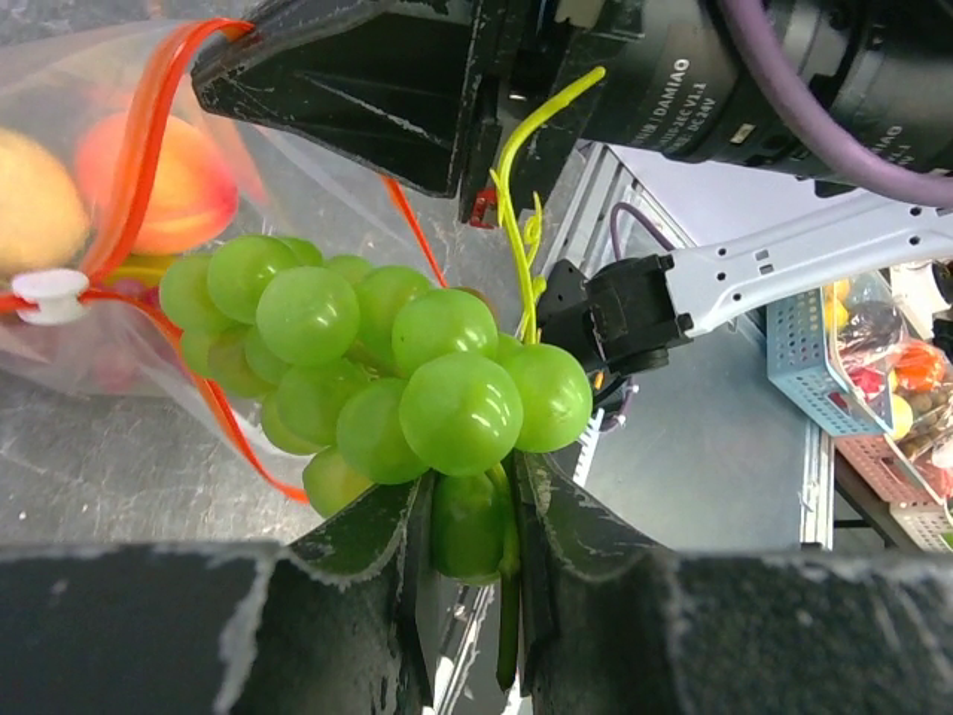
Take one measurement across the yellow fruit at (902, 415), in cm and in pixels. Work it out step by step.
Actual span ~ 5.9 cm
Endpoints: (902, 398), (902, 437)
Span in the image = 437 - 398 = 39 px
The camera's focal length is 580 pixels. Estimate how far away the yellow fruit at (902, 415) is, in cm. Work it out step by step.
Distance = focal length * actual span / span in the image = 580 * 5.9 / 39 = 87.7 cm
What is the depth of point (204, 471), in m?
0.347
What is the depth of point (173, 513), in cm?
33.1
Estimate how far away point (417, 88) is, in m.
0.152
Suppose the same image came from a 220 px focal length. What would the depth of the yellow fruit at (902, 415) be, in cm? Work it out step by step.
Distance = focal length * actual span / span in the image = 220 * 5.9 / 39 = 33.3 cm
